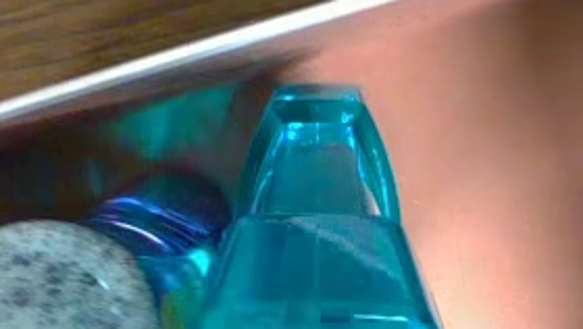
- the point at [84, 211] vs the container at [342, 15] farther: point at [84, 211]
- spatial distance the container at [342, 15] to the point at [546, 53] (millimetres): 104
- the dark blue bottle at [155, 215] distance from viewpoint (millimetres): 181
